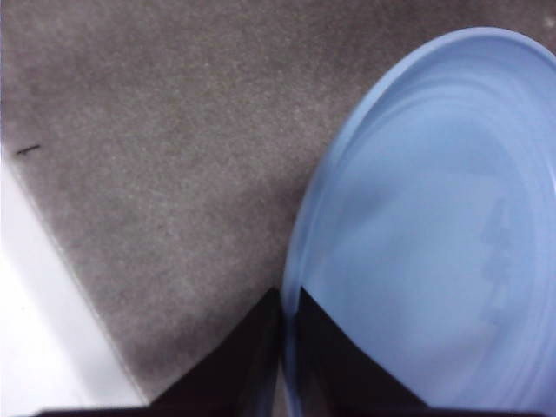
**Question:** What's the distance between the blue plate seen at x=434, y=226 and the spot at x=338, y=36?
A: 3.9 in
B: 18.7 in
C: 8.5 in
**Answer:** A: 3.9 in

**Question:** Which lies at a shorter distance from the camera: the blue plate seen at x=434, y=226 or the spot at x=338, y=36?
A: the blue plate seen at x=434, y=226
B: the spot at x=338, y=36
**Answer:** A: the blue plate seen at x=434, y=226

**Question:** Tell me the distance between the camera and the spot at x=215, y=71.
A: 3.2 in
B: 1.5 in
C: 6.7 in
**Answer:** C: 6.7 in

**Question:** Can you estimate how far the spot at x=42, y=314 is from the spot at x=506, y=360?
A: 19.4 in
B: 4.8 in
C: 7.7 in
D: 12.2 in
**Answer:** C: 7.7 in

